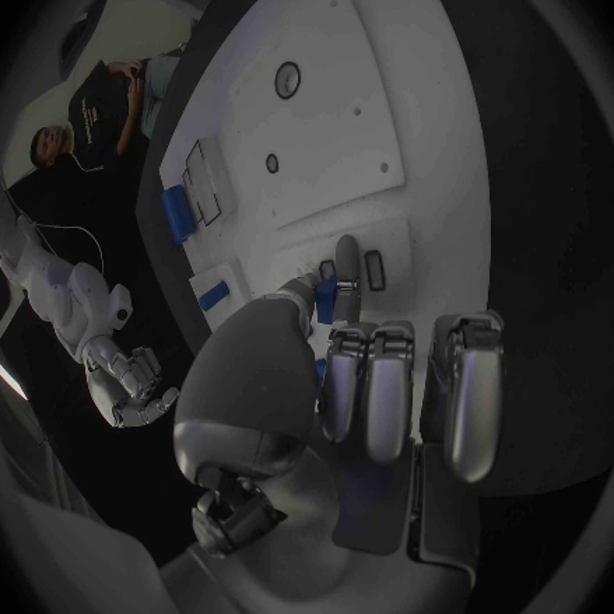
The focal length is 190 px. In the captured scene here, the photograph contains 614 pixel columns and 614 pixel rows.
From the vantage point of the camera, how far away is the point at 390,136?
7.8 centimetres

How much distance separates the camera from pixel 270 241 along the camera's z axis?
163mm

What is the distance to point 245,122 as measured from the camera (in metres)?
0.12

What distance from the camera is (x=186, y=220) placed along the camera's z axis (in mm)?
203

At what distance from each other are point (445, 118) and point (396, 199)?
48 mm

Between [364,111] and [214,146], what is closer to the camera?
[364,111]

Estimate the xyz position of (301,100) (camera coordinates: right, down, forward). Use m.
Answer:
(-0.005, -0.102, 0.090)

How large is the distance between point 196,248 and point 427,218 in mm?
273

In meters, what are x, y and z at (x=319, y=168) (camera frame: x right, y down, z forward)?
(0.007, -0.069, 0.106)

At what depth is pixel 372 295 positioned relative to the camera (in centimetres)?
12.4

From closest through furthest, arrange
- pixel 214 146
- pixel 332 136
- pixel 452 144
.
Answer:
pixel 452 144, pixel 332 136, pixel 214 146

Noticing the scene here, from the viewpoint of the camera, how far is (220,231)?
0.647ft

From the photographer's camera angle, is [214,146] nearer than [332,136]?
No

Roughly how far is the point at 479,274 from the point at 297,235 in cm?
13.0

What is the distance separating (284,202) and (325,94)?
66 millimetres

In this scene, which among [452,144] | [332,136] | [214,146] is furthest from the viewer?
[214,146]

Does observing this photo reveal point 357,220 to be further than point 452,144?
Yes

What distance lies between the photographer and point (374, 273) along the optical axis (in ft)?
0.38

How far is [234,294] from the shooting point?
213mm

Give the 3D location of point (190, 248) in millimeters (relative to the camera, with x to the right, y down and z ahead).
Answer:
(-175, -70, 251)

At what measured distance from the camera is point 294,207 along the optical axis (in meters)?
0.13

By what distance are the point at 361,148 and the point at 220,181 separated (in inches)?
5.12

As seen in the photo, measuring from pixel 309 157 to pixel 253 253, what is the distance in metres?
0.10
